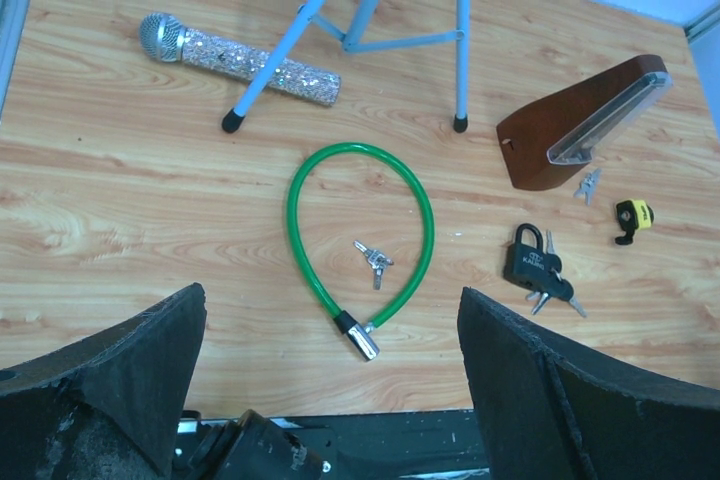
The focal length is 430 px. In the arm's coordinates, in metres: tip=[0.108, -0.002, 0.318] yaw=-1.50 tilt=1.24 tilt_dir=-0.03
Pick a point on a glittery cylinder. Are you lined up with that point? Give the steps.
Glittery cylinder: at (214, 52)
Going straight down, the gripper lands at: (247, 358)
Error right in the image ≈ -0.066 m
Error up in the image ≈ 0.329 m
Image right, in the arm's axes = (cos(yaw), sin(yaw)) = (cos(-1.50), sin(-1.50)) = (0.071, -0.997)
Image up, in the arm's axes = (-sin(yaw), cos(yaw)) = (0.997, 0.071)
Move = error right × image right + error up × image up = -0.066 × (0.071, -0.997) + 0.329 × (0.997, 0.071) = (0.323, 0.089) m
Goal = tip + move = (0.108, -0.002) + (0.323, 0.089) = (0.431, 0.087) m
Length of the move = √(0.323² + 0.089²) = 0.335 m
Lined up (within 0.02 m)? 0.335 ≥ 0.02, so no
